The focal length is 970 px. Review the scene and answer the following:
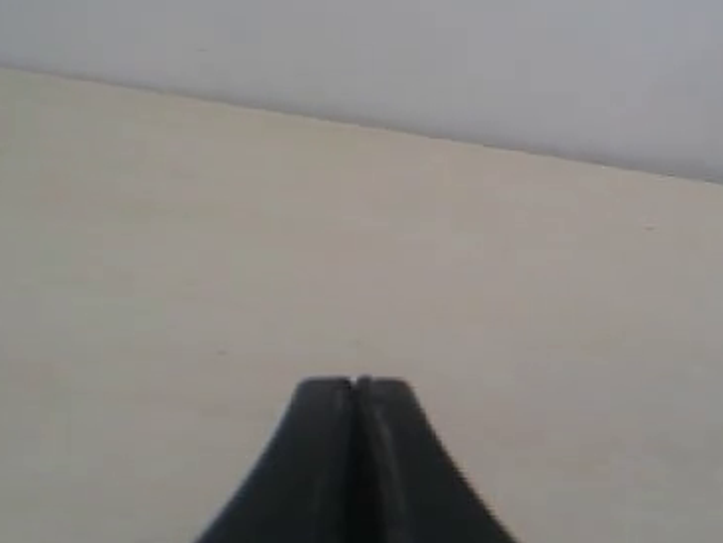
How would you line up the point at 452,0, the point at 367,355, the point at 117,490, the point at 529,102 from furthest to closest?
1. the point at 529,102
2. the point at 452,0
3. the point at 367,355
4. the point at 117,490

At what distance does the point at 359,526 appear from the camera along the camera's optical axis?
0.330 ft

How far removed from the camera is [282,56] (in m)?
0.63

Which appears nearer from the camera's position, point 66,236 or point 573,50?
point 66,236

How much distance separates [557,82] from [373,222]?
0.18 metres

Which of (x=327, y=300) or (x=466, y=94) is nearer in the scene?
(x=327, y=300)

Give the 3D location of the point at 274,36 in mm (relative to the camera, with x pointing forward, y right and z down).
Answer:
(623, -57, -152)

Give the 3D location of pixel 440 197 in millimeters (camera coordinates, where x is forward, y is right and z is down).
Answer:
(610, 50, -47)

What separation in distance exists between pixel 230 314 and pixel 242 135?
6.90 inches

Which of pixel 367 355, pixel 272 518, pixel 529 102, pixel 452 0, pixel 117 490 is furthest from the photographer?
pixel 529 102

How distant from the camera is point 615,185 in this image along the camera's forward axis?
671mm

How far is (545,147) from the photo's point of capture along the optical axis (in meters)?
0.70

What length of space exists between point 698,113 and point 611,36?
96mm

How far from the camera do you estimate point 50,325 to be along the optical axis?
1.478 ft

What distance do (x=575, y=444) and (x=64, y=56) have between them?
398 mm

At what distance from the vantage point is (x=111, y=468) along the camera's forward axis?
1.301ft

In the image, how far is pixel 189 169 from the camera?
577mm

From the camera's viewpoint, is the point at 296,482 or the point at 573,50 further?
the point at 573,50

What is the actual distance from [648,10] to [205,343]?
372mm

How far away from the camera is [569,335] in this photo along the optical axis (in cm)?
52.7

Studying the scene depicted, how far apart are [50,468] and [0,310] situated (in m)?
0.10

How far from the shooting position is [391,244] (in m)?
0.56

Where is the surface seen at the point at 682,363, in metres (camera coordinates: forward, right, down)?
(0.529, 0.171, 0.048)
